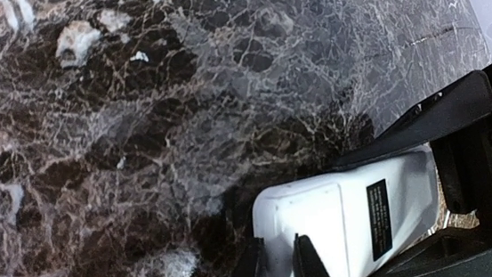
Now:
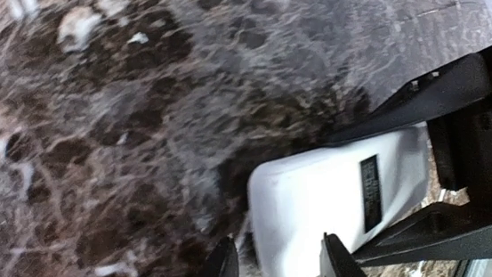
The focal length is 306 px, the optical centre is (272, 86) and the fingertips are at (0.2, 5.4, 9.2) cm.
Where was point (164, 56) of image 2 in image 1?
[166, 76]
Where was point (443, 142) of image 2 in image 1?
[450, 164]
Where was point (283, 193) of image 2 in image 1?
[286, 219]
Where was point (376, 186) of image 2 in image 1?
[384, 212]
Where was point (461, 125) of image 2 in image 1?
[467, 145]
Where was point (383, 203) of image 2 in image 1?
[392, 229]
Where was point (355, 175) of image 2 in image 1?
[363, 200]
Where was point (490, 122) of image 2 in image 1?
out of view
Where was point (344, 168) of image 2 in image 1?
[352, 193]
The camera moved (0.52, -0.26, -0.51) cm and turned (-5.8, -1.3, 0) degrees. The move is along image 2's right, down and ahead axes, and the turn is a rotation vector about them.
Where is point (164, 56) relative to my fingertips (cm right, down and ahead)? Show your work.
Same point in image 1: (166, 76)
Lens distortion: too large to triangulate
Estimated depth ≈ 10.6 cm
Right of the camera ≈ -3.9 cm
Down from the camera ≈ -1.1 cm
Offset = (right, down, depth) - fingertips = (-3.9, -1.1, 10.6) - (0.2, 5.4, 9.2) = (-4.1, -6.5, 1.4) cm
Would closing now pinch that exact spot? no
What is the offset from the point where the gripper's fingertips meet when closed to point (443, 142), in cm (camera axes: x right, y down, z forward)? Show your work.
Same point in image 1: (450, 164)
Lens distortion: too large to triangulate
Estimated depth ≈ 15.5 cm
Right of the camera ≈ 9.8 cm
Down from the camera ≈ 3.2 cm
Offset = (right, down, depth) - fingertips = (9.8, 3.2, 15.5) - (0.2, 5.4, 9.2) = (9.6, -2.2, 6.3) cm
Would closing now pinch that exact spot? no
